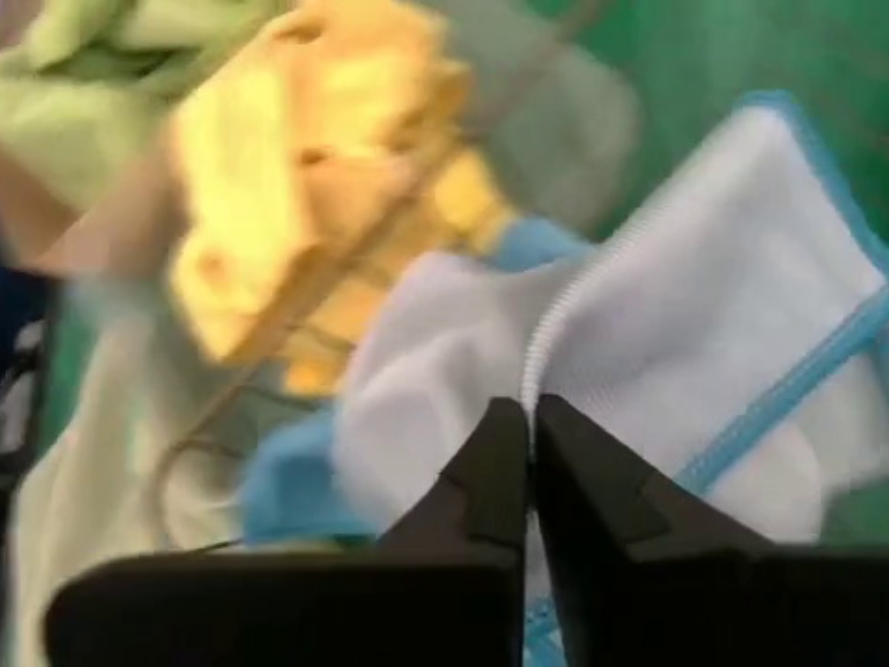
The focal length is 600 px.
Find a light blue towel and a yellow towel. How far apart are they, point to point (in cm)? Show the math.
Light blue towel: pixel (293, 501), depth: about 22.1 cm
Yellow towel: pixel (310, 130), depth: about 23.9 cm
Gap in the image plane: about 14.3 cm
Depth gap = 23.9 - 22.1 = 1.8 cm
Straight-line distance = sqrt(gap in the image plane^2 + depth gap^2) = sqrt(14.3^2 + 1.8^2) = 14.4 cm
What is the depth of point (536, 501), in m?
0.09
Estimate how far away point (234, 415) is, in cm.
32.6
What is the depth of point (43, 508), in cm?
33.2
